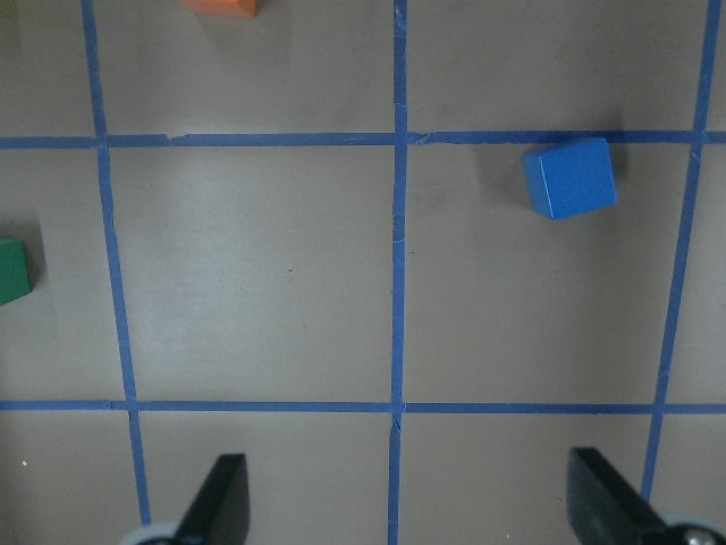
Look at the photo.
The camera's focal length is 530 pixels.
<question>With the gripper opened to 30 millimeters, will the block near (571,181) fit between the fingers? Return a boolean.</question>
<answer>false</answer>
<question>Estimate the distance from the camera to the block near (571,181). Roughly is fine.</question>
<answer>381 millimeters</answer>
